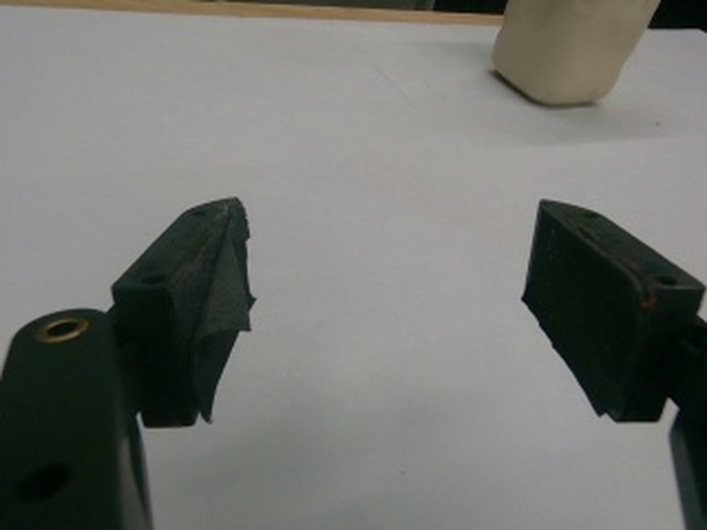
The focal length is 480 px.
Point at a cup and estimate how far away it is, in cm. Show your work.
Pixel: (571, 51)
Edges: (493, 53), (630, 53)
Size in pixels = 630 - 493 = 137 px
Real size: about 9.8 cm
Depth = focal length * real size / size in pixels = 480 * 9.8 / 137 = 34.3 cm
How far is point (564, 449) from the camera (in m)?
0.158
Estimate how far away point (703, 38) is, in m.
0.622
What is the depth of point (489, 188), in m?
0.266
